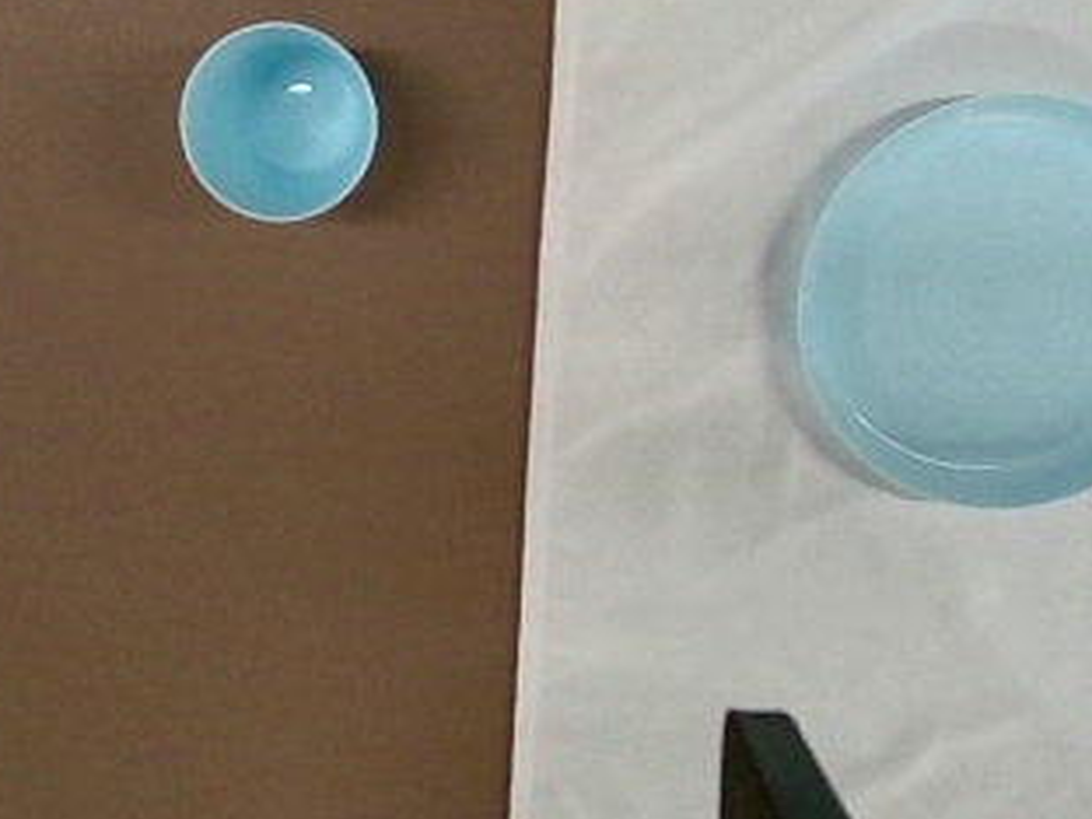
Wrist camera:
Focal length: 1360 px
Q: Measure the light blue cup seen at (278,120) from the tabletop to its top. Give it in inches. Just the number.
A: 1.4
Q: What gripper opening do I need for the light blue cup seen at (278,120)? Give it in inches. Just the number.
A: 3.3
